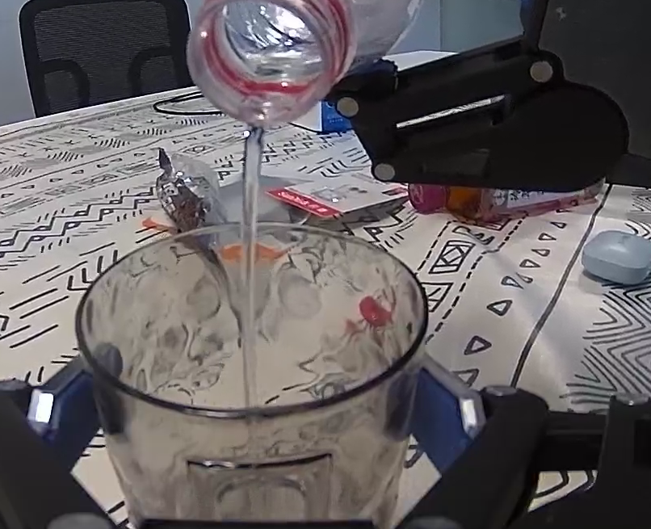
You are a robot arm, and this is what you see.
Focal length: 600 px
camera range to the surface at column 548, row 132	19 centimetres
the surface at column 280, row 192 camera depth	49 centimetres
the surface at column 107, row 187–the surface at column 280, row 192 distance	19 centimetres
the surface at column 592, row 237 depth (from camera)	43 centimetres
the surface at column 596, row 288 depth	35 centimetres
the surface at column 29, row 167 depth	63 centimetres
